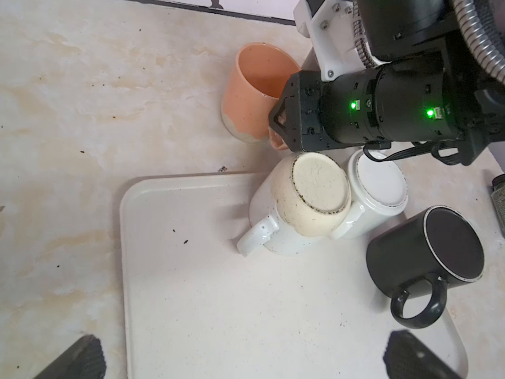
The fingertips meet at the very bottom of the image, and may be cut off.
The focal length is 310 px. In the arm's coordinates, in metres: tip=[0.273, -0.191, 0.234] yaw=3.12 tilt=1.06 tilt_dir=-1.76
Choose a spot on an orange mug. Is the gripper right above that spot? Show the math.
Orange mug: pixel (256, 92)
Where the gripper would land: (166, 377)
Gap right in the image: about 0.057 m
Gap up in the image: about 0.258 m
Image right, in the arm's axes = (cos(yaw), sin(yaw)) = (cos(3.12), sin(3.12)) = (-1.000, 0.022)
Image up, in the arm's axes = (-sin(yaw), cos(yaw)) = (-0.022, -1.000)
Move = gap right * image right + gap up * image up = 0.057 * (-1.000, 0.022) + 0.258 * (-0.022, -1.000) = (-0.063, -0.257) m
Target = tip + move = (0.273, -0.191) + (-0.063, -0.257) = (0.210, -0.448) m
Length of the move = sqrt((-0.063)^2 + (-0.257)^2) = 0.265 m
Lined up (within 0.02 m)? 0.265 >= 0.02, so no
